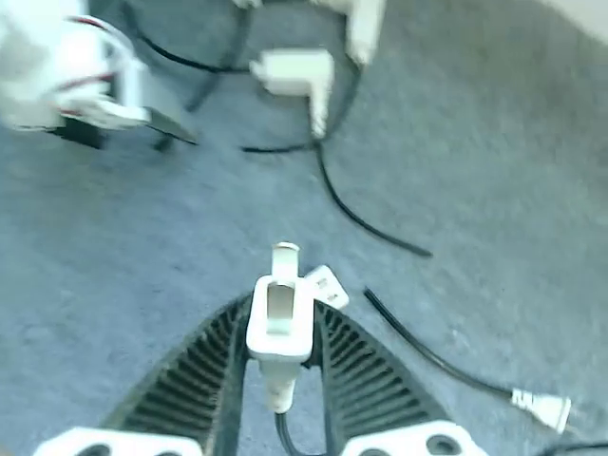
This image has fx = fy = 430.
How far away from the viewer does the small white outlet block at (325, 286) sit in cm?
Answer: 28.6
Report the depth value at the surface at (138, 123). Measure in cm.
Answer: 25.3
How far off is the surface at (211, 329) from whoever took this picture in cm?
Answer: 10.7
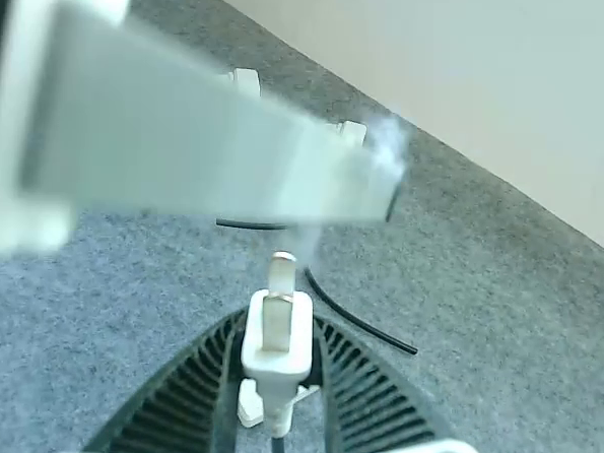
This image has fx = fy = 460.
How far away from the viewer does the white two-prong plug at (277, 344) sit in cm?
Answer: 10.7
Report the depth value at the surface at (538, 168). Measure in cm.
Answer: 41.1
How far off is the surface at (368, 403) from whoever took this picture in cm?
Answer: 9.0
